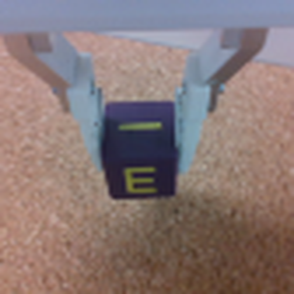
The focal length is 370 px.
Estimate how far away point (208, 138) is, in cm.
27.2
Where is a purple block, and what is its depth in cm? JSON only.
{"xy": [141, 152], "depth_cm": 17.3}
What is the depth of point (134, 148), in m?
0.174
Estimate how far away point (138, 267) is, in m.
0.214
